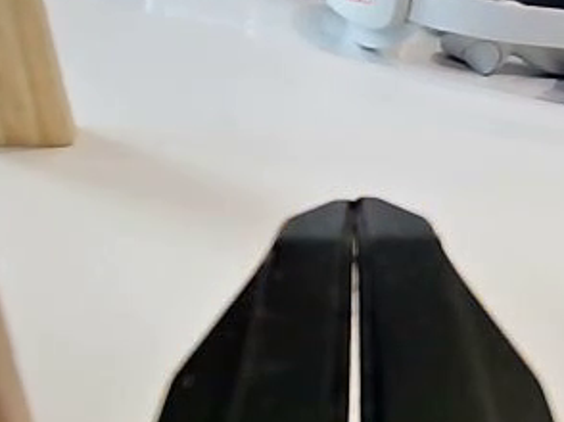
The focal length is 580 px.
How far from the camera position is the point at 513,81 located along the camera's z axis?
0.421 m

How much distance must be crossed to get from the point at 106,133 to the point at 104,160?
0.022m

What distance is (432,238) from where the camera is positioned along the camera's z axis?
0.081 meters

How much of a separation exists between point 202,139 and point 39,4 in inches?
3.25

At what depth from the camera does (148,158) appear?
0.238 m

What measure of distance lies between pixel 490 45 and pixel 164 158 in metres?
0.285

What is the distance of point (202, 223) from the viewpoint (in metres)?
0.208

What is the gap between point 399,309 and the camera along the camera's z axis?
70 mm

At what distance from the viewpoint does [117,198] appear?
21.2 cm

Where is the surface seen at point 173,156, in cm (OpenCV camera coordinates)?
(-4.4, -2.3, 24.3)

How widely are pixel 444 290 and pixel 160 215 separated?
150 millimetres

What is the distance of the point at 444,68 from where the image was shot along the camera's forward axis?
417mm

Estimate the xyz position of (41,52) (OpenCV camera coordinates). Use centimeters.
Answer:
(-8.3, -5.5, 21.1)

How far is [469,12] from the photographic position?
0.368 m

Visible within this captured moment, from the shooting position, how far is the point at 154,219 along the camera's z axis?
8.07 inches

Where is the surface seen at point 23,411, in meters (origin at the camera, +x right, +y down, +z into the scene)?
(-0.034, 0.027, 0.082)
